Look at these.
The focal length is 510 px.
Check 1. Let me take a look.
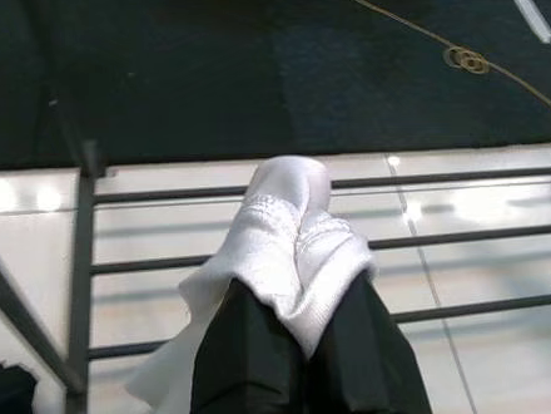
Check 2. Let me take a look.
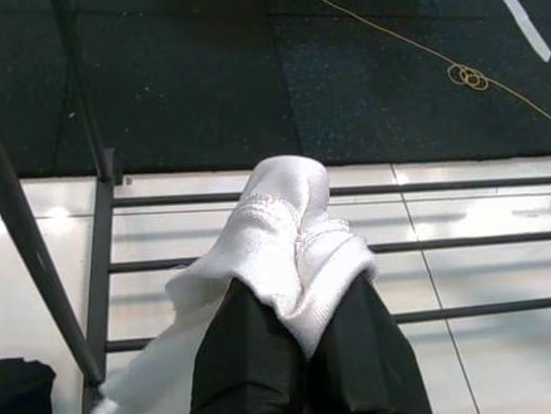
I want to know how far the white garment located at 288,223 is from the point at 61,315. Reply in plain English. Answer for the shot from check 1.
I'd say 72.3 centimeters.

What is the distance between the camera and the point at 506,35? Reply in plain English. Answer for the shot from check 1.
Around 117.9 centimeters.

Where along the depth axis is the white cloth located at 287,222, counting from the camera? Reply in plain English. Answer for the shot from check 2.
Roughly 9.1 centimeters from the viewpoint.

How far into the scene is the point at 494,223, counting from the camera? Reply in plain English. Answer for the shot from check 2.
Somewhere near 96.8 centimeters.

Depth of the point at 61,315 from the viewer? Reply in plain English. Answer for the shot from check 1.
I'd say 72.6 centimeters.

